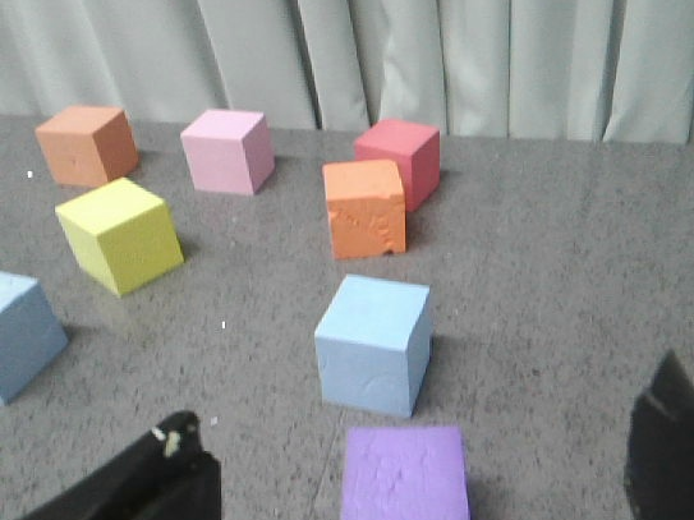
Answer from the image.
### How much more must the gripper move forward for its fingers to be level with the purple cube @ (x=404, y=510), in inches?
5 in.

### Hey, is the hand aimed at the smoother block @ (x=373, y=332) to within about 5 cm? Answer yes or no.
No.

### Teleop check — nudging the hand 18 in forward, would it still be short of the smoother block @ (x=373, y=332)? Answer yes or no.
No.

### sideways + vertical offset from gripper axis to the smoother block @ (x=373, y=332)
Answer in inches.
Left 1 in, down 4 in.

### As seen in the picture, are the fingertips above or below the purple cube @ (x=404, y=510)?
Above.

